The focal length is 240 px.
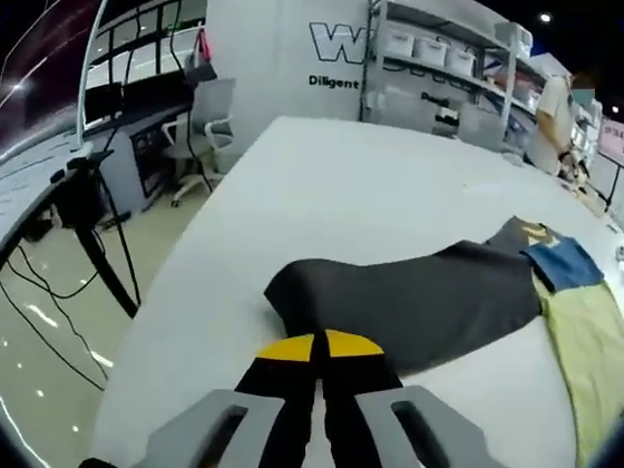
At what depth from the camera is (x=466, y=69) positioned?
146.6 centimetres

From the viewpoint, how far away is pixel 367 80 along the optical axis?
207.4 centimetres

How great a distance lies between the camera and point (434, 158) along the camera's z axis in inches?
22.62

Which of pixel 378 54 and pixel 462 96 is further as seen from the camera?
pixel 462 96

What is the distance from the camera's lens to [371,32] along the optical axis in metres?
1.74

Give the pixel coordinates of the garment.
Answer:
(565,262)

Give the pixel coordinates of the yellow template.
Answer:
[586,345]

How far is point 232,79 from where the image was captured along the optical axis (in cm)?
151.2

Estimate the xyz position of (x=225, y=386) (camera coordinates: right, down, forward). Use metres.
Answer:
(-0.059, 0.104, 0.129)

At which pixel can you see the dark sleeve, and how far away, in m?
(406, 301), 0.184 m

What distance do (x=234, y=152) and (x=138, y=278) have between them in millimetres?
1758

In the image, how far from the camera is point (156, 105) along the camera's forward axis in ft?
6.48

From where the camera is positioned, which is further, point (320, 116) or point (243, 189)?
point (320, 116)

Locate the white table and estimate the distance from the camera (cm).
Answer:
(339, 184), 38.0 cm

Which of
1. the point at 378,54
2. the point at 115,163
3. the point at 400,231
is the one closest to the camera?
the point at 400,231

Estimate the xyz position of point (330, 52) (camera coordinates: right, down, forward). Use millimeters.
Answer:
(193, -1882, 1937)

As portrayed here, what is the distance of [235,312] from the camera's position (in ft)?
0.59

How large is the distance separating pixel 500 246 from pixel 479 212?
0.11m

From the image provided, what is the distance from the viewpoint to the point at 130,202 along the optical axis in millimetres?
1480

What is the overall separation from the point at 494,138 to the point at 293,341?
2713 mm

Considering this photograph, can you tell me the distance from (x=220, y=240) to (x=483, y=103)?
3.35m
